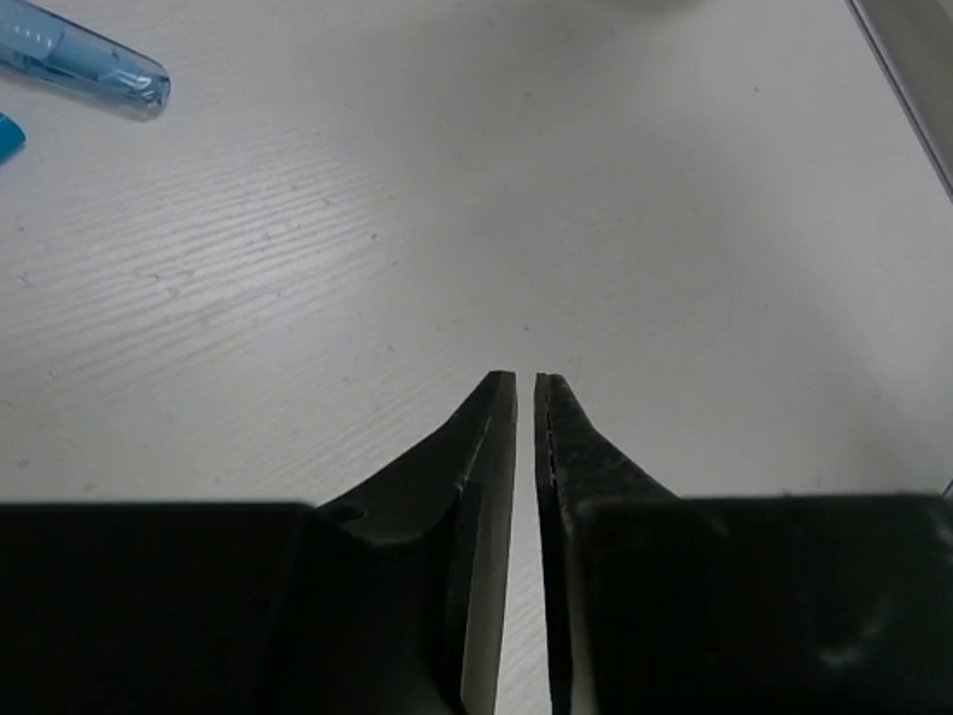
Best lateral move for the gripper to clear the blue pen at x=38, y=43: right.
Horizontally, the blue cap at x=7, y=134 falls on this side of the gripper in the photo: left
